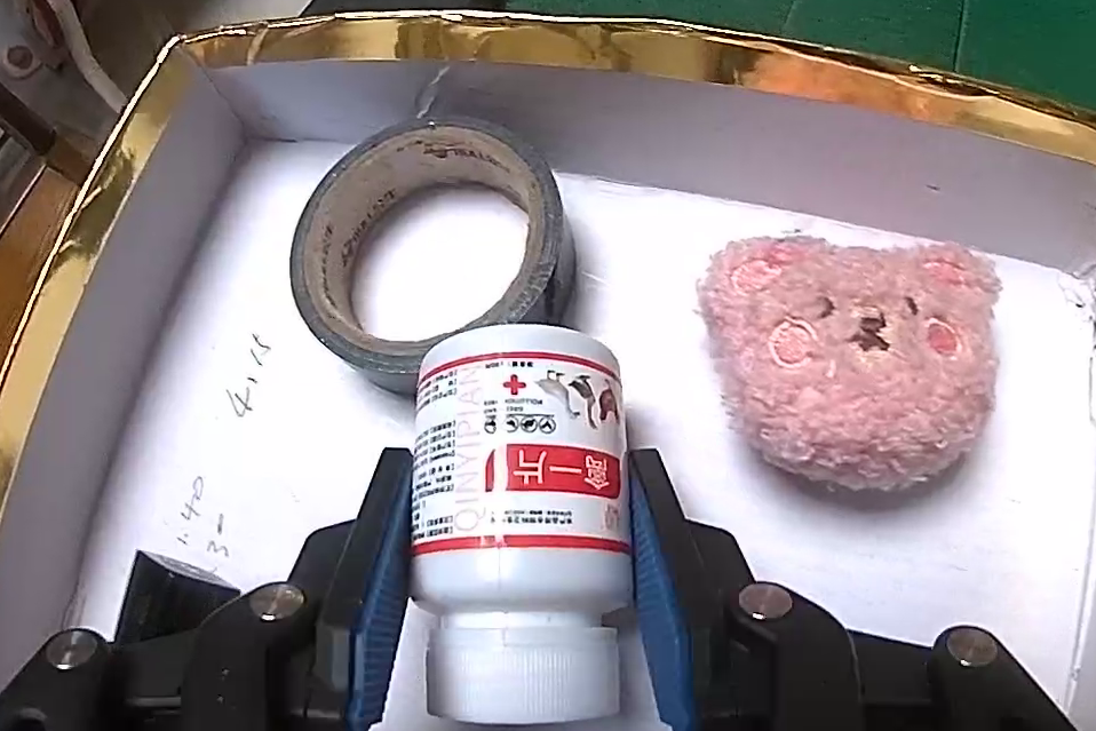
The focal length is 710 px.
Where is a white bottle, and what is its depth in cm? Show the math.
Location: (518, 420)
Opposite edges: (412, 523), (628, 523)
Apparent size = 628 − 412 = 216 px
True size ≈ 3.2 cm
Distance from the camera = focal length × true size ÷ apparent size = 710 × 3.2 ÷ 216 = 10.5 cm
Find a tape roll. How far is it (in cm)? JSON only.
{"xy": [436, 151], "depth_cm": 15.2}
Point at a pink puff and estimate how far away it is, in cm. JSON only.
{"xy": [856, 364], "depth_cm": 10.0}
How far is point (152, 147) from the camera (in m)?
0.15
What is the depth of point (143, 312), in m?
0.16
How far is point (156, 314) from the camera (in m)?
0.16
